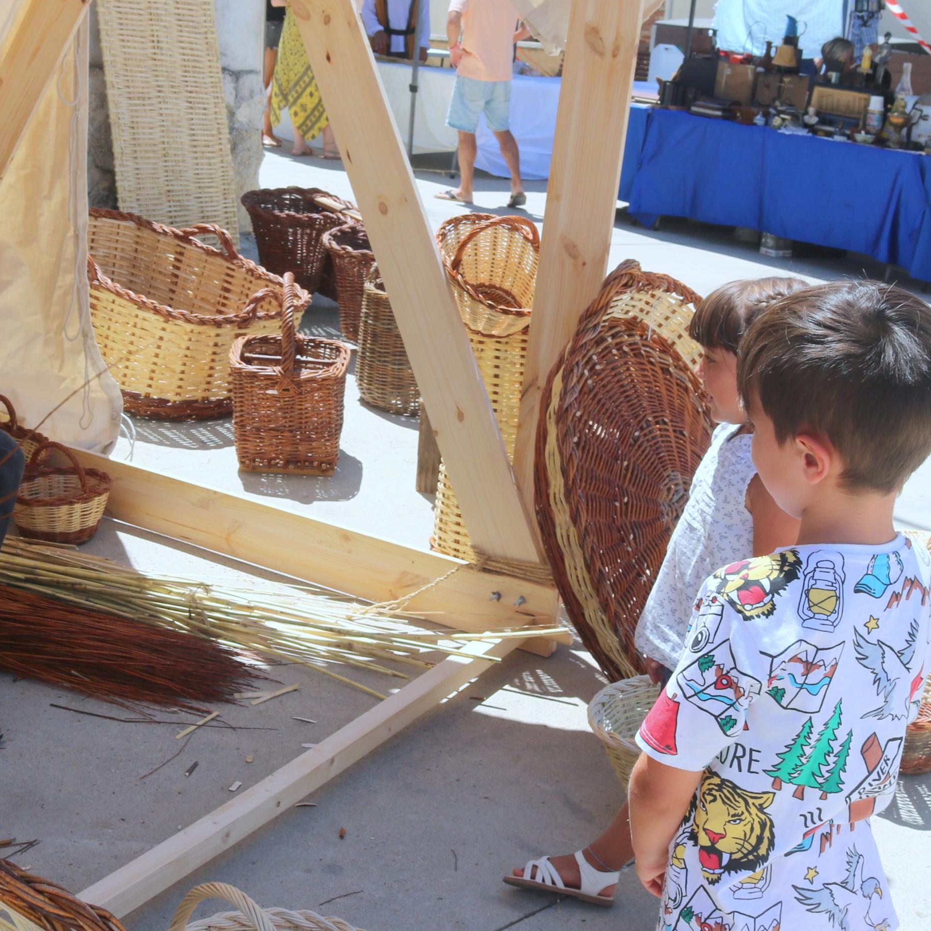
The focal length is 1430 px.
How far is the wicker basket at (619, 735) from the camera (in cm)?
265.2
